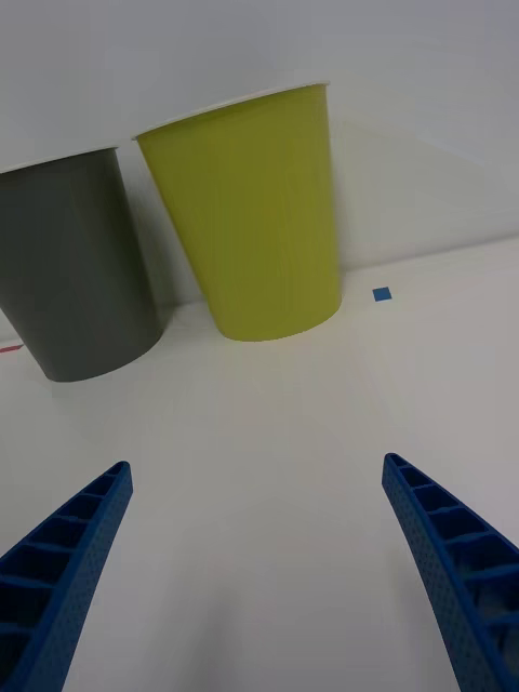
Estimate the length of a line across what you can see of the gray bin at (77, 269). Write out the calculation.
Actual span: about 23.0 cm
Edges: (38, 164), (101, 375)
Span in the image = sqrt((101 - 38)^2 + (375 - 164)^2) = 220 px
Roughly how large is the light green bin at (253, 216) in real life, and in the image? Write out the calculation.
Actual span: about 22.9 cm
Edges: (229, 105), (289, 335)
Span in the image = sqrt((289 - 229)^2 + (335 - 105)^2) = 238 px
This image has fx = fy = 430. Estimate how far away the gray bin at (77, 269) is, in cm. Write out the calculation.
Depth = focal length * actual span / span in the image = 430 * 23.0 / 220 = 45.0 cm
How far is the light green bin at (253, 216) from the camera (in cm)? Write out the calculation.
Depth = focal length * actual span / span in the image = 430 * 22.9 / 238 = 41.4 cm
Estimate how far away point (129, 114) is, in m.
0.522
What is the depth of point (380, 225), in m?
0.575
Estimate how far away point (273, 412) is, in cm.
35.0
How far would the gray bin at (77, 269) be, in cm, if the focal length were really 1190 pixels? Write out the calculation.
Depth = focal length * actual span / span in the image = 1190 * 23.0 / 220 = 124.4 cm
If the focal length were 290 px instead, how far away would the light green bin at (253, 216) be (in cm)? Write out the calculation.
Depth = focal length * actual span / span in the image = 290 * 22.9 / 238 = 27.9 cm
